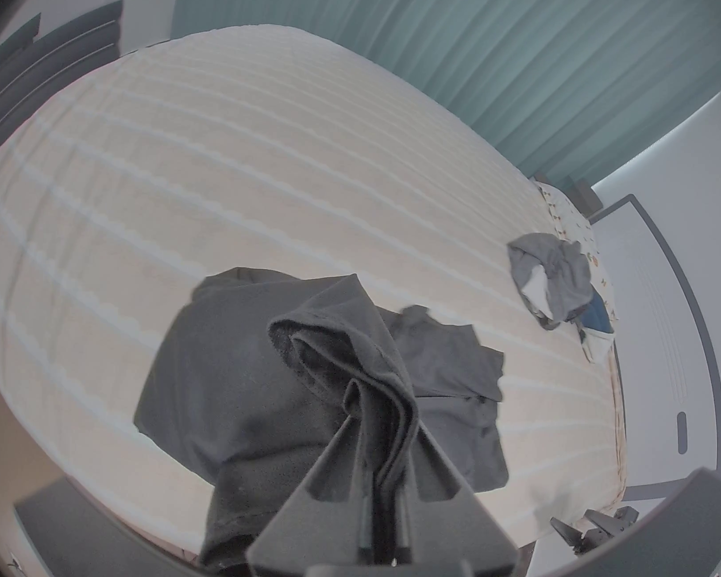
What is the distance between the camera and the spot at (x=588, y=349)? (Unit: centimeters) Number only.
48.5
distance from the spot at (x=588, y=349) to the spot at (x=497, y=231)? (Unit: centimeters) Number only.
48.1
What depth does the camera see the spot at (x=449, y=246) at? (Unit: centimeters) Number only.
38.2
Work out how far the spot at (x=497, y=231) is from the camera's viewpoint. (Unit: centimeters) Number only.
50.0
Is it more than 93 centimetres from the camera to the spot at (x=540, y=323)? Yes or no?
No.
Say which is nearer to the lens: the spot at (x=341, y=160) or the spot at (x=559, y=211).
spot at (x=341, y=160)
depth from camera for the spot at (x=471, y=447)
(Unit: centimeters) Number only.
22.6
